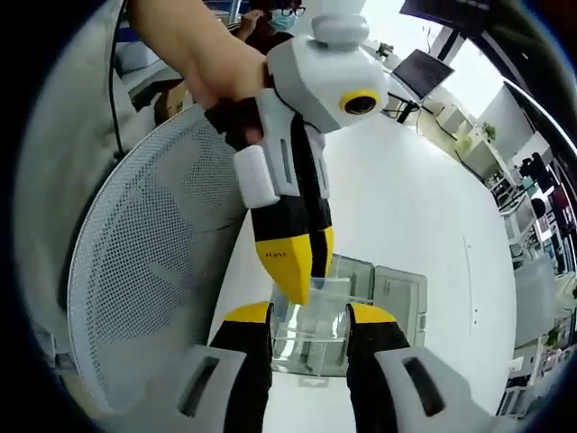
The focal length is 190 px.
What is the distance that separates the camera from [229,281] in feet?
0.779

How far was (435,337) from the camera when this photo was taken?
0.850ft

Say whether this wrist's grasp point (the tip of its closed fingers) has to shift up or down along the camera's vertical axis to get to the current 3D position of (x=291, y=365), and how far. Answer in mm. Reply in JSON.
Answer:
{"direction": "down", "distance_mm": 127}

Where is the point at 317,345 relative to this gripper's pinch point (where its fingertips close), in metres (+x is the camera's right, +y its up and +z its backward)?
(0.010, -0.120, -0.095)

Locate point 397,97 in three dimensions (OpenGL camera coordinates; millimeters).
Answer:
(369, 476, -565)

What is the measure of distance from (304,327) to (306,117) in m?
0.147

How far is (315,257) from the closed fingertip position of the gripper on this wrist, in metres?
0.029

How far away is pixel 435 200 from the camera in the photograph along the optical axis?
449 mm

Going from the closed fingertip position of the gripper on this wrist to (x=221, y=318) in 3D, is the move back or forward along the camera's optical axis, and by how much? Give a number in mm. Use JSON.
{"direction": "forward", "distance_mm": 83}

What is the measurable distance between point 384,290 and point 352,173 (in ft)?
0.819

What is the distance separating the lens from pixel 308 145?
0.134 m

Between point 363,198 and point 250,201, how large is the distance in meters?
0.309

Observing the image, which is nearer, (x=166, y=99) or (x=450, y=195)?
(x=450, y=195)

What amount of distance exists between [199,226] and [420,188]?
52.4 cm

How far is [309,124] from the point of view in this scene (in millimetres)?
135

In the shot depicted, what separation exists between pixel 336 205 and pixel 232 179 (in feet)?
0.617

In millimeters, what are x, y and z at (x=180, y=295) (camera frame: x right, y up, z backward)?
(-164, -102, -204)

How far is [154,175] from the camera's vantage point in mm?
164

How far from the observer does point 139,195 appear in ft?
0.493

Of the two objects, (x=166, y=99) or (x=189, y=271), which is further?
(x=166, y=99)

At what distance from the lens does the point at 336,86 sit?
3.36 inches

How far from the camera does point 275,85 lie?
0.089 m

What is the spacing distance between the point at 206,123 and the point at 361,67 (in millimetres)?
207

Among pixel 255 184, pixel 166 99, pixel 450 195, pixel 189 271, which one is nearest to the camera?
pixel 255 184

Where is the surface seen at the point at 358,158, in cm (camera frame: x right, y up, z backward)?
(13.5, 14.8, -43.0)

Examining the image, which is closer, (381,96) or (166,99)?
(381,96)

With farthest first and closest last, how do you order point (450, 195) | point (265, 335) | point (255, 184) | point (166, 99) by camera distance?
point (166, 99) > point (450, 195) > point (255, 184) > point (265, 335)
